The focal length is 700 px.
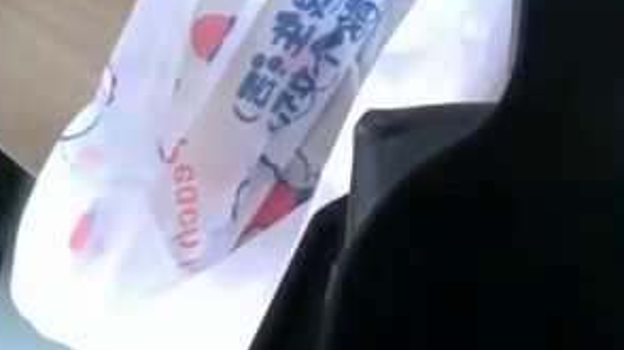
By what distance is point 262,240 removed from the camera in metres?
0.311

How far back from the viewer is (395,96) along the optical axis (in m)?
0.265

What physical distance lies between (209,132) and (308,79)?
0.064m

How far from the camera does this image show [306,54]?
1.283 ft

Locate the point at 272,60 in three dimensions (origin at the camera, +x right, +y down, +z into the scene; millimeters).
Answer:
(-20, -62, 399)

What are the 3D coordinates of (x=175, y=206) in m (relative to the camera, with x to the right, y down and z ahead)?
(-0.074, 0.018, 0.397)

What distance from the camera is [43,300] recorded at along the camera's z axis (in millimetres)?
334

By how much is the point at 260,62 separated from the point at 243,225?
9.1 centimetres

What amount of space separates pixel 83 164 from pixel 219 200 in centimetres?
7.2

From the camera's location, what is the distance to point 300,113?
1.259 ft

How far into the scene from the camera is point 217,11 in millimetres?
416

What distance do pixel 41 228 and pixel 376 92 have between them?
0.194 metres

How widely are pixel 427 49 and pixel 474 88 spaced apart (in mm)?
23

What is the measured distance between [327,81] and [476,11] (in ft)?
0.446

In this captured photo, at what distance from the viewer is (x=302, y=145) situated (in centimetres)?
38.3

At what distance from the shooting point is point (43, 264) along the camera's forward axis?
1.156 feet

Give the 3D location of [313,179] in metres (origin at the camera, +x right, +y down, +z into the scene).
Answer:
(0.002, 0.003, 0.378)

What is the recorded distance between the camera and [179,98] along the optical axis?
40.8 centimetres
